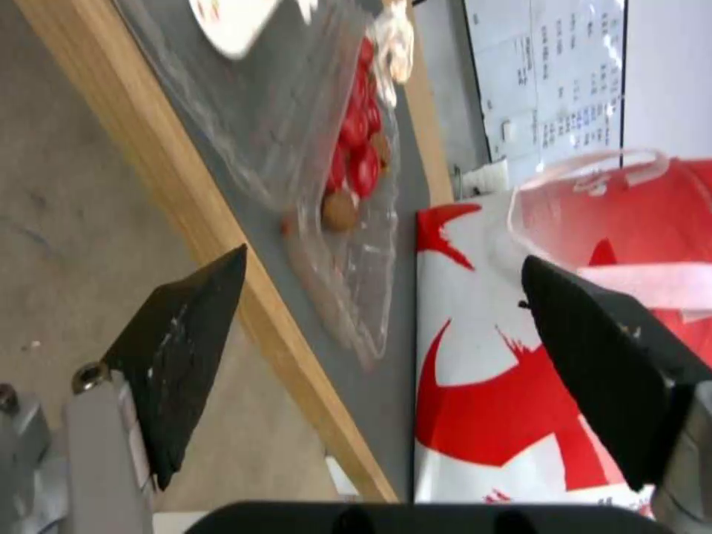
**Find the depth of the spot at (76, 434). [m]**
0.063 meters

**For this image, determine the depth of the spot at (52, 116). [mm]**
780 millimeters

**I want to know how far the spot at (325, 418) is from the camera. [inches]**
9.1 inches

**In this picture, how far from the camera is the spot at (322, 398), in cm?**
22.0 centimeters

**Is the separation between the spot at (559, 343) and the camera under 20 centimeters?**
Yep

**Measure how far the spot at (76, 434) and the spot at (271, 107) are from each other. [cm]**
15.6 centimeters

